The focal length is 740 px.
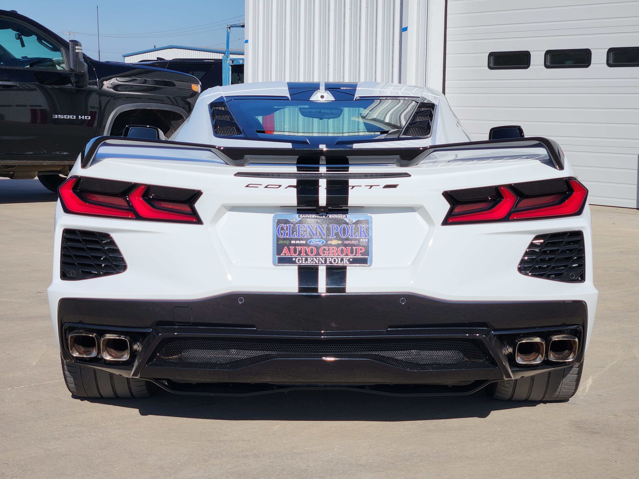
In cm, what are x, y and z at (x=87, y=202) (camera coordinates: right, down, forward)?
(-84, -13, 268)

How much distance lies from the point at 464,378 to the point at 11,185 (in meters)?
11.2

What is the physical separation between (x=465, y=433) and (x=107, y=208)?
162cm

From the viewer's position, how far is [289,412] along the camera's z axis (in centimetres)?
312

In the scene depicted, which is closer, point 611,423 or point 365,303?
point 365,303

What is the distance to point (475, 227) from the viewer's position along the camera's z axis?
259cm

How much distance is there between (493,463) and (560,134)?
907 centimetres

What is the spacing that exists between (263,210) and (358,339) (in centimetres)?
56

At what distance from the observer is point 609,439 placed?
2.85 metres

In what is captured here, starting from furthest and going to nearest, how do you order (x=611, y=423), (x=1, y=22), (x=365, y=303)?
(x=1, y=22) → (x=611, y=423) → (x=365, y=303)

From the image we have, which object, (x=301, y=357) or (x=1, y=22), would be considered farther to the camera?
(x=1, y=22)

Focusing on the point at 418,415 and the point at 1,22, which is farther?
the point at 1,22

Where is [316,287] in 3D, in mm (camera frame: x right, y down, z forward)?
(-9, 165, 2553)

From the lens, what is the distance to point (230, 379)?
102 inches

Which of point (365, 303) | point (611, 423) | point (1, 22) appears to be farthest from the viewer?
point (1, 22)

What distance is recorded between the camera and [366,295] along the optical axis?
2.54m

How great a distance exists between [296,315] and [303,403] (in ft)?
2.67

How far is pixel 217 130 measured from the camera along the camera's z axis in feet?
11.5

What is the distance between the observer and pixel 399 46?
40.4 feet

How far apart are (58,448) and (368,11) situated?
11.1 metres

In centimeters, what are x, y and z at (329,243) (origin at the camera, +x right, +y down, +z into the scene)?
(3, 1, 257)

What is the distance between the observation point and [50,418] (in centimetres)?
302

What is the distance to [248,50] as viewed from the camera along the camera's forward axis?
47.5 ft
